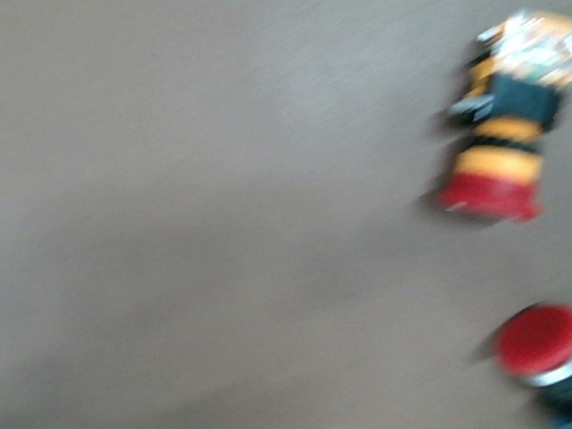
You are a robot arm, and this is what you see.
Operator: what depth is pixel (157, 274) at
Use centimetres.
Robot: 25.2cm
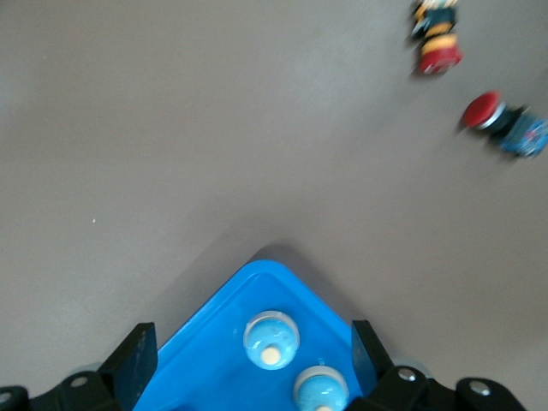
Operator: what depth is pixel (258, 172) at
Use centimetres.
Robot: 37.2cm
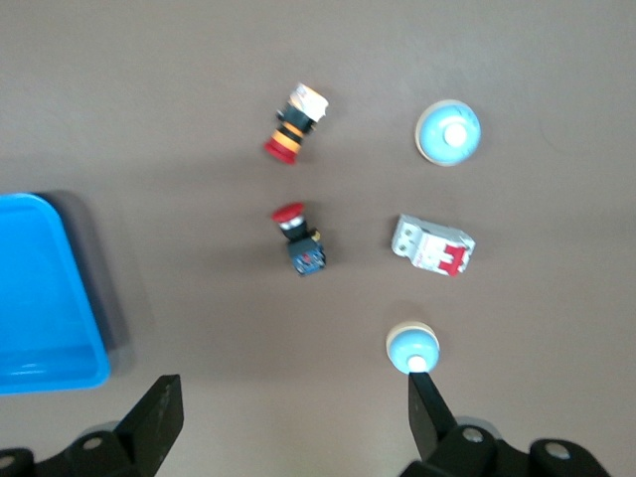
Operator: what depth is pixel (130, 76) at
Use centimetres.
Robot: 41.1cm
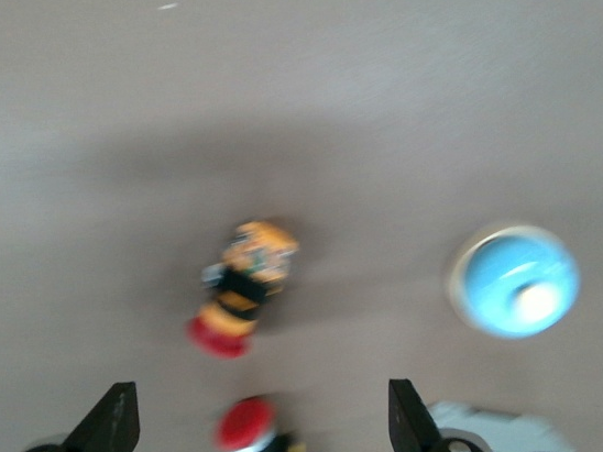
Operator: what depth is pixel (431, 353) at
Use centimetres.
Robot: 27.4cm
